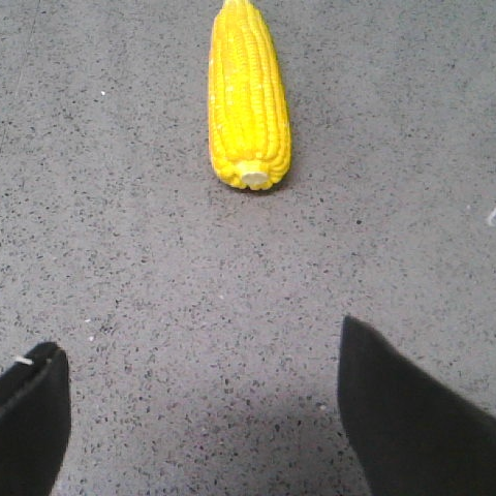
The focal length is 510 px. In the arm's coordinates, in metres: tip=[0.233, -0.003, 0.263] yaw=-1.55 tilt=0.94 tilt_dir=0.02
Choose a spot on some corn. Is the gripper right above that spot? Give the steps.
Corn: at (247, 107)
Going straight down, the gripper lands at: (213, 479)
Gap right in the image ≈ 0.028 m
Gap up in the image ≈ 0.198 m
Image right, in the arm's axes = (cos(yaw), sin(yaw)) = (cos(-1.55), sin(-1.55)) = (0.021, -1.000)
Image up, in the arm's axes = (-sin(yaw), cos(yaw)) = (1.000, 0.021)
Move = gap right × image right + gap up × image up = 0.028 × (0.021, -1.000) + 0.198 × (1.000, 0.021) = (0.199, -0.024) m
Goal = tip + move = (0.233, -0.003) + (0.199, -0.024) = (0.432, -0.027) m
Distance to move = √(0.199² + (-0.024)²) = 0.200 m
Lined up (within 0.02 m)? 0.200 ≥ 0.02, so no
